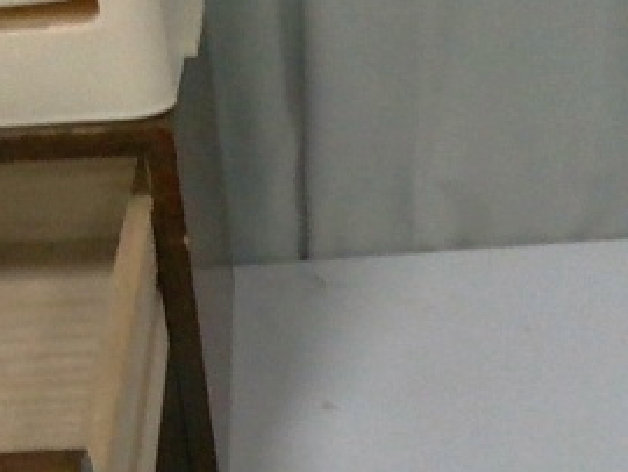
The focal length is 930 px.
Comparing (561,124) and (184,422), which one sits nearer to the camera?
(184,422)

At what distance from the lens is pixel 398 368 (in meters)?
0.573

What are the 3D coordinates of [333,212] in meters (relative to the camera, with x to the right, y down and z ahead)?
(0.014, -0.016, 0.665)

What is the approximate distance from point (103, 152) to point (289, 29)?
10.65 inches

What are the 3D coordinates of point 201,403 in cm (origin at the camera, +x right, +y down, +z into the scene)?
(-4.9, 7.3, 40.2)

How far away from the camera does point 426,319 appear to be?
619 mm

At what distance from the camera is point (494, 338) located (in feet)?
1.959

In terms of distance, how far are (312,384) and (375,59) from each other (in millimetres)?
211

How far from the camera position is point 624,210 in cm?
67.7

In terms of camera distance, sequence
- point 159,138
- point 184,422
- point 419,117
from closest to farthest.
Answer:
1. point 159,138
2. point 184,422
3. point 419,117

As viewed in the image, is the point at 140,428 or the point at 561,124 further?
the point at 561,124

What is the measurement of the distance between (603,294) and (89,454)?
0.480 metres

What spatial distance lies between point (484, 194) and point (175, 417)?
334mm

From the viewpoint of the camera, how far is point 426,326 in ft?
2.004

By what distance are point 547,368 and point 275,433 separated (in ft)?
0.575

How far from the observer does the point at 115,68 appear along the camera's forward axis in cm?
34.0

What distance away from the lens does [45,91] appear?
34.0 cm

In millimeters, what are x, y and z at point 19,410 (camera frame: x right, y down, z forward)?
(-113, 67, 354)

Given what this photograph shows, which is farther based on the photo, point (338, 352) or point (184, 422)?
point (338, 352)

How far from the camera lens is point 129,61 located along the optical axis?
0.341m

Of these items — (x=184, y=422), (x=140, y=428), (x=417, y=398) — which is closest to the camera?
(x=140, y=428)

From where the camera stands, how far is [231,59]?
60.2 centimetres

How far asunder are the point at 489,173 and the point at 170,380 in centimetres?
33.3
